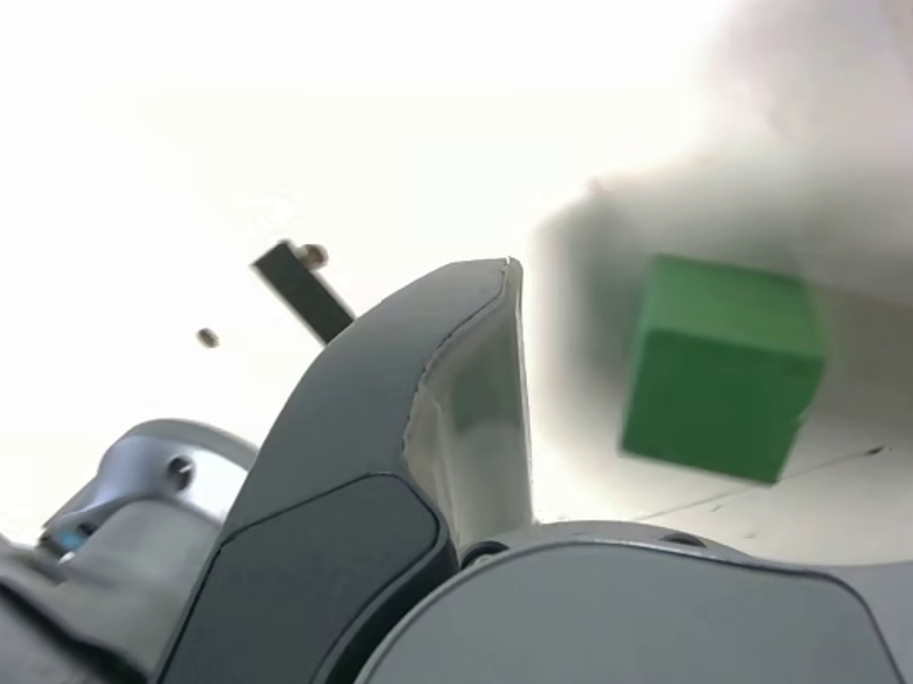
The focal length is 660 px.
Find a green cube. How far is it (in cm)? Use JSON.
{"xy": [728, 357], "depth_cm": 14.5}
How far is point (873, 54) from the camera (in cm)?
14.2
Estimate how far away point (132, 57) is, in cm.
18.6
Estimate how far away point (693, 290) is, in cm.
16.4
